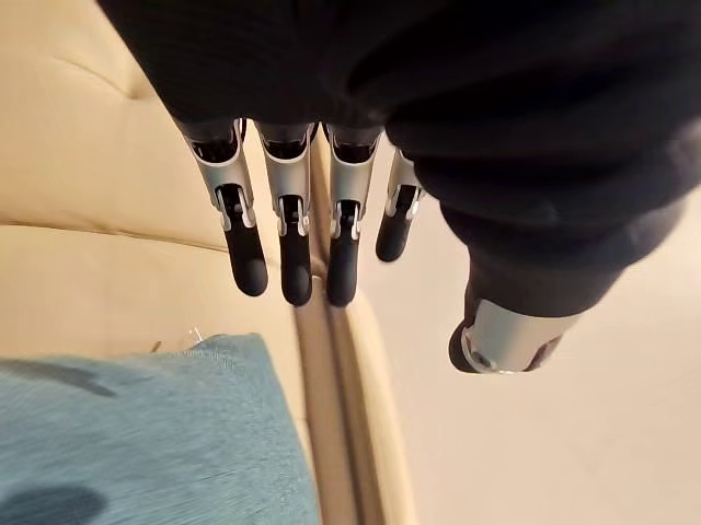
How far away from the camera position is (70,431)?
16.5 cm

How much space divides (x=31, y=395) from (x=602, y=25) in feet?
0.822

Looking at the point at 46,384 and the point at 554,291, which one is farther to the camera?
the point at 46,384

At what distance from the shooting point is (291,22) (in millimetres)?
59

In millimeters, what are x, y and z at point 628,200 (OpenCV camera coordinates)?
(44, -12, 54)

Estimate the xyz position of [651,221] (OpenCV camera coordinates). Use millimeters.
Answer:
(51, -9, 58)

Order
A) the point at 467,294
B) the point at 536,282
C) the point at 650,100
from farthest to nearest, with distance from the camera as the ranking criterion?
the point at 467,294, the point at 536,282, the point at 650,100

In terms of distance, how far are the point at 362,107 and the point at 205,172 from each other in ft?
0.254

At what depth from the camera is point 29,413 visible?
6.22 inches

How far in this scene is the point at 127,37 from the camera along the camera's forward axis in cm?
6.6

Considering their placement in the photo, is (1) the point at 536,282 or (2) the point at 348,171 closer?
(1) the point at 536,282

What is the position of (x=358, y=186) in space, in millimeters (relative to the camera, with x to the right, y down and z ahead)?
(0, -38, 146)

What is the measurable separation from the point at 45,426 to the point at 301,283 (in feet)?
0.461

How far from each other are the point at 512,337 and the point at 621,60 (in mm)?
68

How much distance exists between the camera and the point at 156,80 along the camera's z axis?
0.076 metres

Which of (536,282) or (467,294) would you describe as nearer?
(536,282)

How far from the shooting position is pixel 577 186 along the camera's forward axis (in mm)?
54

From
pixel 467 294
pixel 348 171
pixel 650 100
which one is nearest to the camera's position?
pixel 650 100

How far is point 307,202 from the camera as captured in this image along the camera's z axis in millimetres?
153

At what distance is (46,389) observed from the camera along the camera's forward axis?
17.3 cm

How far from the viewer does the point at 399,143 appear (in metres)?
0.070

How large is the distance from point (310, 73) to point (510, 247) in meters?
0.054

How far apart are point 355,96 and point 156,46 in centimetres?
4.1
